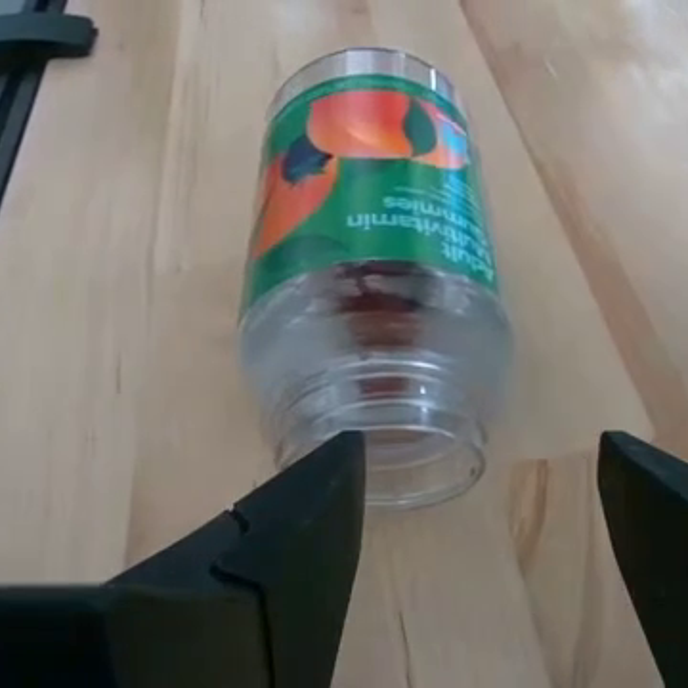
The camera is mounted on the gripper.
After going 2 inches forward, am I still short of the bottle at (373, 322)?

Nope

Tool tip moves 3 inches along its heading. Still short of the green label at (369, 197) afterwards?

Nope

pointing line of jaws within 0.58 inches of the bottle at (373, 322)

Nope

left or right to line up w/ the green label at (369, 197)? Tell me briefly.

Left for the green label at (369, 197).

